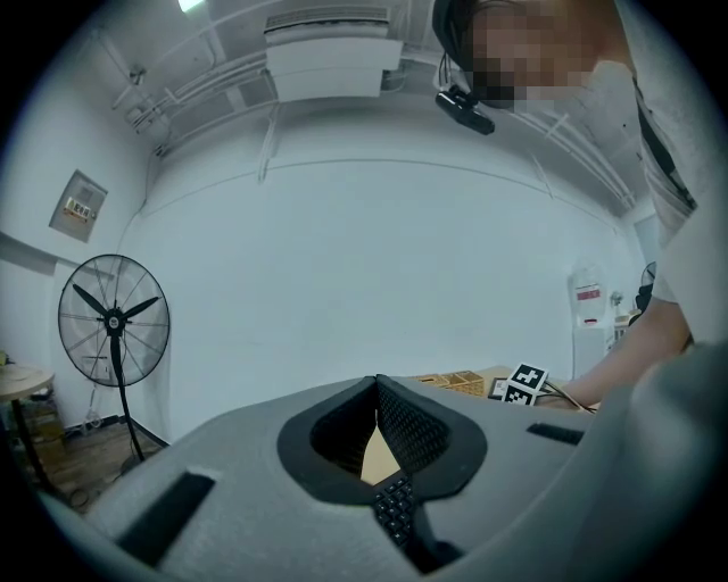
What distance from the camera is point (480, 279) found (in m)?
0.878

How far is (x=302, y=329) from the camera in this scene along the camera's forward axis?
0.783 metres

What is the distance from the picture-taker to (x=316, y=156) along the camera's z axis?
0.985m

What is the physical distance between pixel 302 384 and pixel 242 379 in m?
0.332

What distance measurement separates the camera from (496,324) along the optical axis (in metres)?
0.832

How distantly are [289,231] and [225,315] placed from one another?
1.907ft

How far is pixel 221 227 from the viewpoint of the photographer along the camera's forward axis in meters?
0.859

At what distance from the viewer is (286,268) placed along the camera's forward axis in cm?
83.3

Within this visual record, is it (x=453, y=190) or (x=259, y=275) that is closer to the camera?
(x=259, y=275)

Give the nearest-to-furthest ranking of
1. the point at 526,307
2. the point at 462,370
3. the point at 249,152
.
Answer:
the point at 462,370
the point at 526,307
the point at 249,152

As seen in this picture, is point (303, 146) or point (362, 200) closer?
point (362, 200)

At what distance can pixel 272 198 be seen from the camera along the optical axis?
0.909 m

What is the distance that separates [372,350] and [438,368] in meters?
0.344

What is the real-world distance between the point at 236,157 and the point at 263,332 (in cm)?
141.7

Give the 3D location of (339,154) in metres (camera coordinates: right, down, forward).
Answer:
(-0.198, -0.949, 0.998)

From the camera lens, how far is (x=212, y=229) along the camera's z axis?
0.855 meters

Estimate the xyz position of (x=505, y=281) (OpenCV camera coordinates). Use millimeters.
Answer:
(839, -57, 887)
